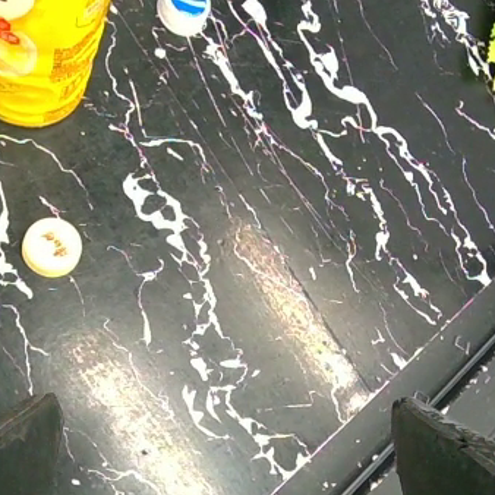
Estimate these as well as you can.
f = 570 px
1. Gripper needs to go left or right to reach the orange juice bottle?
left
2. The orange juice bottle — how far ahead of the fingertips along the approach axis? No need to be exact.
approximately 162 mm
